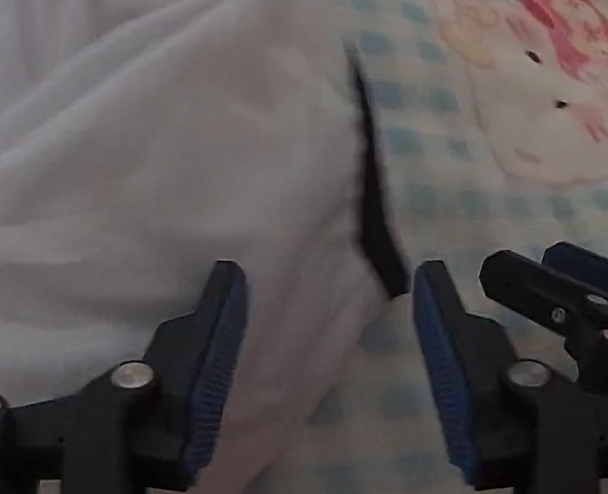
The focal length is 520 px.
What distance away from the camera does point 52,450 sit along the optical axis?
0.073 metres

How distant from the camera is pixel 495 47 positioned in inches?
11.10

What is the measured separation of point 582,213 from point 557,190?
2.0 centimetres

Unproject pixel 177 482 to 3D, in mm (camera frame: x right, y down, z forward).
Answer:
(-20, 38, 75)

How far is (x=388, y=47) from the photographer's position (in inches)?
9.80

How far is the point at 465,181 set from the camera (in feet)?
0.765

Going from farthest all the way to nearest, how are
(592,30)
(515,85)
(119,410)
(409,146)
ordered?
(592,30)
(515,85)
(409,146)
(119,410)

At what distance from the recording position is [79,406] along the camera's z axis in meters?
0.077

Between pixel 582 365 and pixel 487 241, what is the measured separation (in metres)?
0.112

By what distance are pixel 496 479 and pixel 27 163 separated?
0.399ft

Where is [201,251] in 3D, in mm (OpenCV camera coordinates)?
(-26, 2, 134)

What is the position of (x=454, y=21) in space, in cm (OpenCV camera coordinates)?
(8.9, -13.1, 27.7)

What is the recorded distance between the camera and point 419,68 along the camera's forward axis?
0.822ft

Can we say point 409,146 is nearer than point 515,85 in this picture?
Yes

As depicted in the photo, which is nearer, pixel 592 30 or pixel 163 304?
pixel 163 304

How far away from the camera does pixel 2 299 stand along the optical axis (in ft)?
0.375

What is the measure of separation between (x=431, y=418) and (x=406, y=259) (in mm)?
65

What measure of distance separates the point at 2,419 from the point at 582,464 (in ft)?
0.286

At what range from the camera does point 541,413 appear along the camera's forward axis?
2.82 inches

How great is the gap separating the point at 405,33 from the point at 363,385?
0.182m

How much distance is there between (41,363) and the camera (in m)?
0.115

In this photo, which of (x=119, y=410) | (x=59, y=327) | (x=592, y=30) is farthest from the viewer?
(x=592, y=30)

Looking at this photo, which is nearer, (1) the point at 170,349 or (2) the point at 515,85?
(1) the point at 170,349
